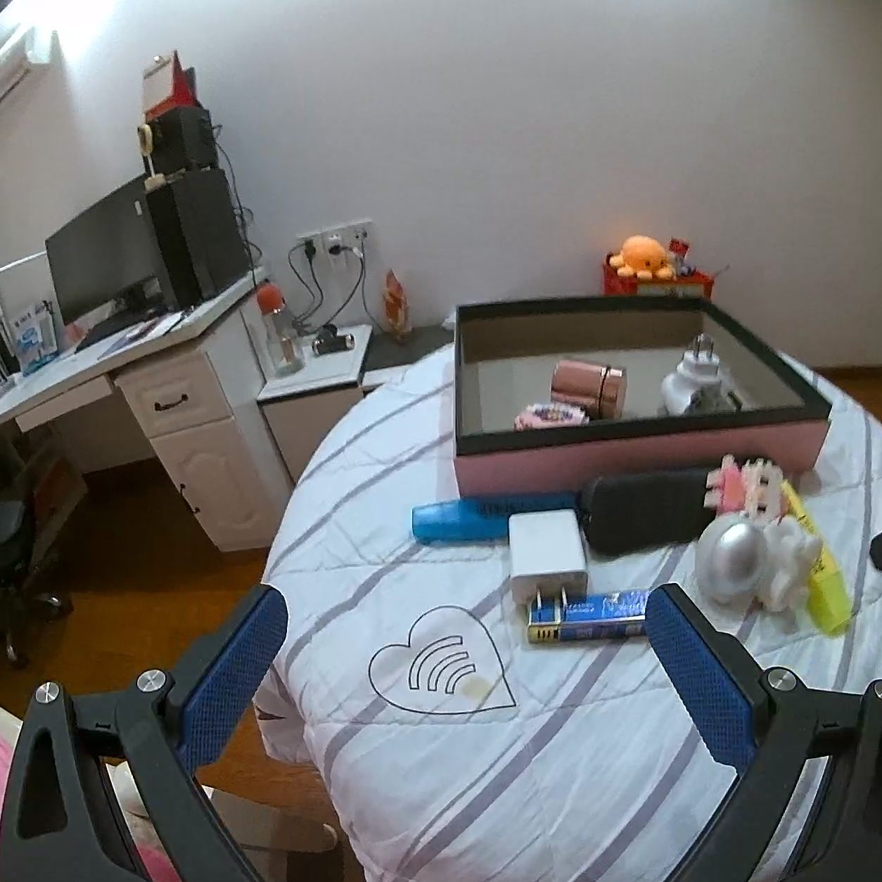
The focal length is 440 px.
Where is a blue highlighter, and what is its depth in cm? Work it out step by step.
Pixel: (466, 519)
Edges: (492, 496), (496, 539)
Span in the image = √((496 − 492)² + (539 − 496)²) = 43 px
Physical span ≈ 2.6 cm
Distance = focal length × physical span / span in the image = 440 × 2.6 / 43 = 26.6 cm
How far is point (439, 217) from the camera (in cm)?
117.7
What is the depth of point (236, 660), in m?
0.077
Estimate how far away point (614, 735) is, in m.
0.153
